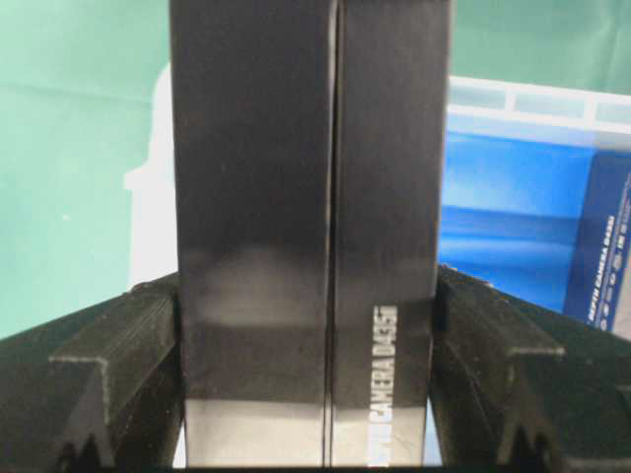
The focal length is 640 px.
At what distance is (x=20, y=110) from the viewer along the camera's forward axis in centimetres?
54.5

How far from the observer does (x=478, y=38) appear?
50.4cm

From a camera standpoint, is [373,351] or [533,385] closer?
[533,385]

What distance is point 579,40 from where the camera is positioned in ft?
1.620

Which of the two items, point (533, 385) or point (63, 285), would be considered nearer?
point (533, 385)

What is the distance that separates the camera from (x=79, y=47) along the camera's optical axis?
524 mm

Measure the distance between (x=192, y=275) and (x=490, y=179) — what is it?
1.233 ft

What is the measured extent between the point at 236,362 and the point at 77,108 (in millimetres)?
473

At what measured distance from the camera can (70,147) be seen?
0.546 m

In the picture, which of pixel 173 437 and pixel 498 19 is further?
pixel 498 19

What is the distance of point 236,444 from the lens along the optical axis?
127 millimetres

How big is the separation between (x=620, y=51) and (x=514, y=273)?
0.193 meters

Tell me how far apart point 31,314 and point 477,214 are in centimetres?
40.3

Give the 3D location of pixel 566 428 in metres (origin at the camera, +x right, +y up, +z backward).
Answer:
(0.031, -0.022, -0.078)

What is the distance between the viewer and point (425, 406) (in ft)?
0.410

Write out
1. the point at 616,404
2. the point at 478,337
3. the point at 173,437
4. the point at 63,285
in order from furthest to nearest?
the point at 63,285, the point at 173,437, the point at 478,337, the point at 616,404

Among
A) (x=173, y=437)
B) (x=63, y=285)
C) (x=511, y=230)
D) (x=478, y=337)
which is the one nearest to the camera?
(x=478, y=337)

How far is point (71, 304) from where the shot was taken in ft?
1.883

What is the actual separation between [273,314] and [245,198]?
2.3cm

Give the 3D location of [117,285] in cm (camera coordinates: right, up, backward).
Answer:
(-17.0, -3.5, -56.3)

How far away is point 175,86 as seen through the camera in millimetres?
105

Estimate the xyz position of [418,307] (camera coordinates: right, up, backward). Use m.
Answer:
(0.020, -0.012, -0.119)

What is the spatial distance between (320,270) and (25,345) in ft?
0.165
